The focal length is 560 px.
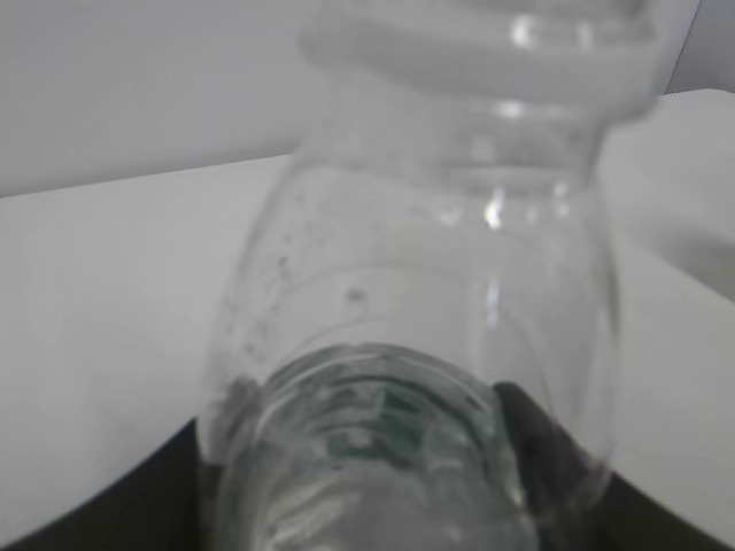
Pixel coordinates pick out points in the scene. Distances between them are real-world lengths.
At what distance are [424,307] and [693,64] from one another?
0.60 metres

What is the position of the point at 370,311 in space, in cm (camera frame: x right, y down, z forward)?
(0.1, 2.6, 26.4)

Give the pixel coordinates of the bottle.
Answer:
[435,276]

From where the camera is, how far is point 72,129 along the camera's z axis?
1.083ft

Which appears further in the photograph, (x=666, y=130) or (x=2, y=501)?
(x=666, y=130)

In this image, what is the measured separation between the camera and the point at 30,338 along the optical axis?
226mm

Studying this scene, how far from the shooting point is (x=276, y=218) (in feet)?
1.07

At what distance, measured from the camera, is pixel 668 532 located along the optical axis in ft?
0.23

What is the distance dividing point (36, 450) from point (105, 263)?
10.9 centimetres

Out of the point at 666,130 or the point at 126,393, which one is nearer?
the point at 126,393

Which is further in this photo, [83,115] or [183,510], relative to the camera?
[83,115]

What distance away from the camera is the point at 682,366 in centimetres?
26.0

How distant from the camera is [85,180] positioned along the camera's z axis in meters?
0.35

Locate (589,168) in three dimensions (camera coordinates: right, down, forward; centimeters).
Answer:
(17.4, -7.0, 44.6)

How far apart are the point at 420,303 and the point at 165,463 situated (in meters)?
0.20

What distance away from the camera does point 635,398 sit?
23.8 centimetres

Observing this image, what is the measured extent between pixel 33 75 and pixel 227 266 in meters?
0.15

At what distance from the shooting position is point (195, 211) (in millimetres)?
326
